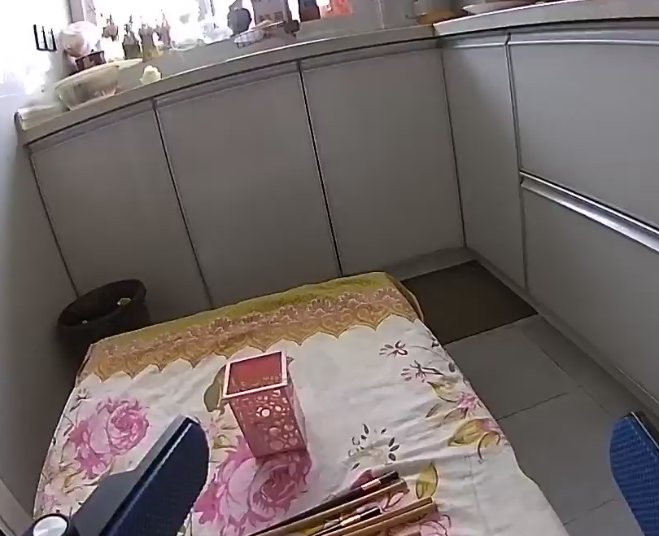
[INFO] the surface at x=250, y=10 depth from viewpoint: 1.7 meters
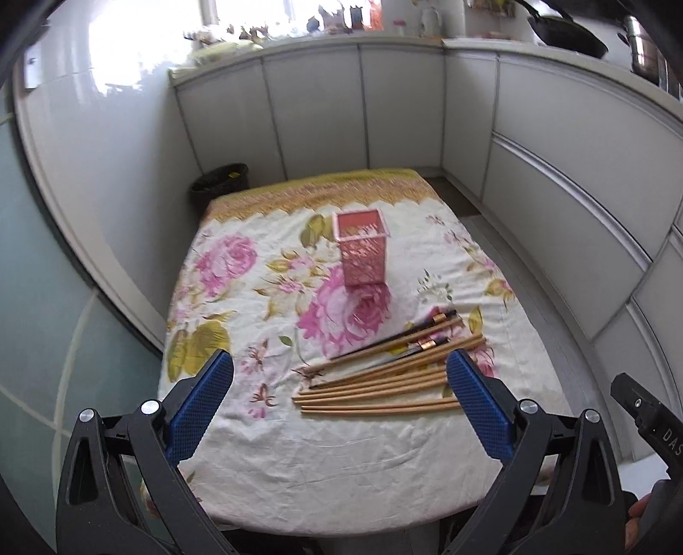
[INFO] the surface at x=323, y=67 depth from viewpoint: 0.8 meters
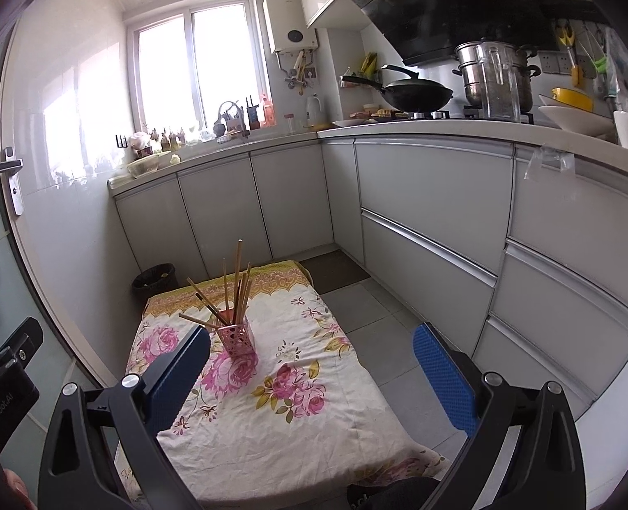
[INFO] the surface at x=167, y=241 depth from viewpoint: 1.2 meters
